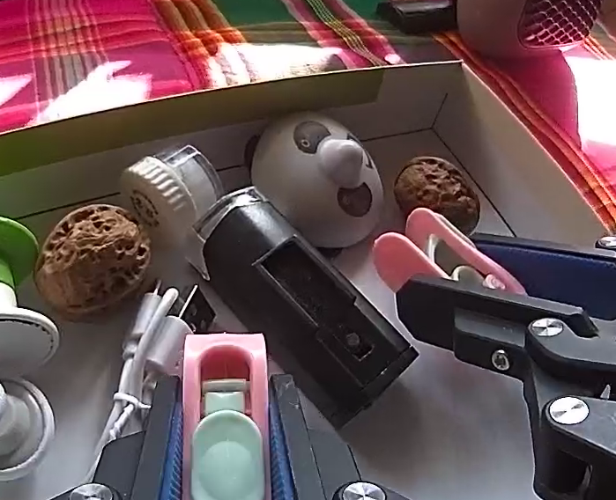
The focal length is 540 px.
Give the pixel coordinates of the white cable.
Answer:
(148, 350)

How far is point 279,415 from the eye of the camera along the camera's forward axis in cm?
10.3

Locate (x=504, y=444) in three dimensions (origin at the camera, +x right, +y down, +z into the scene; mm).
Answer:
(59, 56, 144)

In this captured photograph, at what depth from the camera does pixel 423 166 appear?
17.1 cm

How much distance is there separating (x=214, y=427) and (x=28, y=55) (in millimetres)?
193

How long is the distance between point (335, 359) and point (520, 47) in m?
0.22

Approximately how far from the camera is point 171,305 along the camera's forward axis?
13.1 centimetres

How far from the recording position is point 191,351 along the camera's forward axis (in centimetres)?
11.3

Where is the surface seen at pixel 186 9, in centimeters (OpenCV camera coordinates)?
(-5.8, -12.3, 25.2)

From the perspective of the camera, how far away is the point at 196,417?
104 mm

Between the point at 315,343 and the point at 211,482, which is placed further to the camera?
the point at 315,343

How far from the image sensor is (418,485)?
0.13m

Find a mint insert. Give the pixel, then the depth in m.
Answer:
(226, 434), 0.101 m

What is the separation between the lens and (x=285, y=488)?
0.08m

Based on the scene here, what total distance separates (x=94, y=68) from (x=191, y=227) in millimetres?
110

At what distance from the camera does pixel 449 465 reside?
5.40 inches

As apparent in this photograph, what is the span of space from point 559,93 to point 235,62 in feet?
0.60

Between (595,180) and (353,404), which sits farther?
(595,180)

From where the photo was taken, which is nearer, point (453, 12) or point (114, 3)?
point (114, 3)
